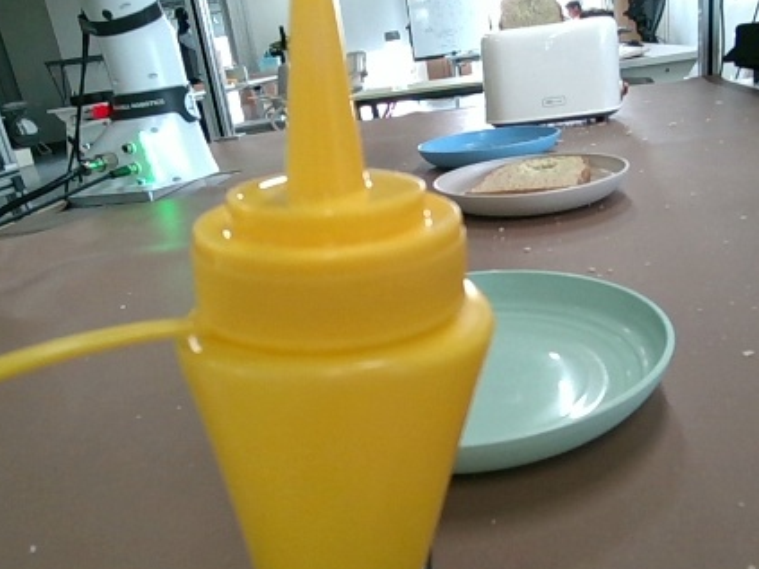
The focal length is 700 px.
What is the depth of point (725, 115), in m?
1.05
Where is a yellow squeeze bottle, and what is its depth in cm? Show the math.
Pixel: (332, 352)
Edges: (192, 315), (470, 393)
Span in pixels = √((470 − 192)² + (393 − 315)²) = 289 px
Actual span ≈ 3.8 cm
Depth = focal length × actual span ÷ span in pixels = 700 × 3.8 ÷ 289 = 9.2 cm
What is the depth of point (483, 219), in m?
0.67
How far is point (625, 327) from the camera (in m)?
0.37
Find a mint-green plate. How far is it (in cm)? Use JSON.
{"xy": [580, 349], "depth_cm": 36.6}
